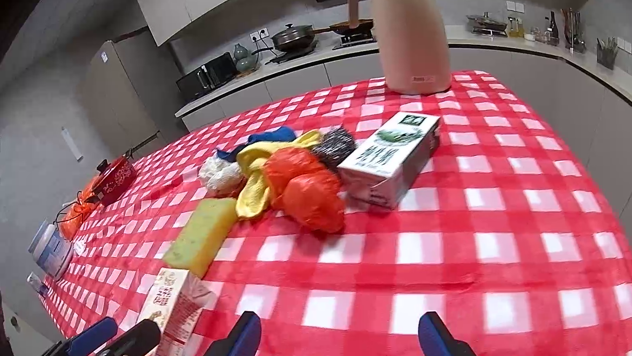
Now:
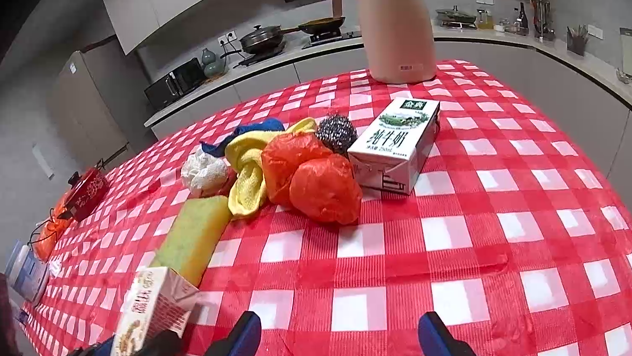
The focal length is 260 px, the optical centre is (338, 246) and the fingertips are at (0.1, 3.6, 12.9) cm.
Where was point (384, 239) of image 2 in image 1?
[362, 249]
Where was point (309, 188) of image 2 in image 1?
[297, 200]
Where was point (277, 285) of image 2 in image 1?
[266, 281]
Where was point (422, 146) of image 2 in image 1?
[413, 163]
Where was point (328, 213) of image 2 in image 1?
[312, 223]
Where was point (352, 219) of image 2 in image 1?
[335, 229]
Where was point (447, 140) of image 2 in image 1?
[443, 156]
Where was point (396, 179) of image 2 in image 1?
[382, 194]
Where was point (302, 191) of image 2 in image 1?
[292, 201]
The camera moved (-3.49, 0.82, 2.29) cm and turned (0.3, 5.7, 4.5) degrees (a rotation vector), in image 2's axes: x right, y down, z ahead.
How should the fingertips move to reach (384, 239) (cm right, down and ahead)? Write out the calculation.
Same point in image 1: (362, 249)
Lens distortion: small
Corrected for the turn = (362, 249) rotated by (-0.3, -5.7, -4.5) degrees = (336, 249)
Parallax in x = 336 - 384 = -48 px
Pixels from centre = 336 - 338 = -2 px
Depth = (focal length × move right - pixels from centre × move ahead) / parallax = (260 × (-3.49) - (-2) × 2.29) / (-48) = (-907.4 - (-4.58)) / (-48) = -902.82 / (-48) = 18.8 cm
Right of the camera = (x - centre x) × depth / focal length = (384 - 338) × 18.8 / 260 = 3.3 cm
Down from the camera = (y - centre y) × depth / focal length = (239 - 246) × 18.8 / 260 = -0.5 cm
Offset = (right, down, depth) - fingertips = (3.3, -0.5, 18.8) - (0.1, 3.6, 12.9) = (3.2, -4.1, 5.9) cm
Is that point where the fingertips would close? no
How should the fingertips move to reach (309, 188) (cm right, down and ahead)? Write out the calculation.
Same point in image 1: (297, 200)
Lens distortion: small
Corrected for the turn = (297, 200) rotated by (-0.3, -5.7, -4.5) degrees = (267, 205)
Parallax in x = 267 - 309 = -42 px
Pixels from centre = 267 - 338 = -71 px
Depth = (focal length × move right - pixels from centre × move ahead) / parallax = (260 × (-3.49) - (-71) × 2.29) / (-42) = (-907.4 - (-162.59)) / (-42) = -744.81 / (-42) = 17.7 cm
Right of the camera = (x - centre x) × depth / focal length = (309 - 338) × 17.7 / 260 = -2.0 cm
Down from the camera = (y - centre y) × depth / focal length = (188 - 246) × 17.7 / 260 = -3.9 cm
Offset = (right, down, depth) - fingertips = (-2.0, -3.9, 17.7) - (0.1, 3.6, 12.9) = (-2.1, -7.5, 4.8) cm
Is that point where the fingertips would close? no
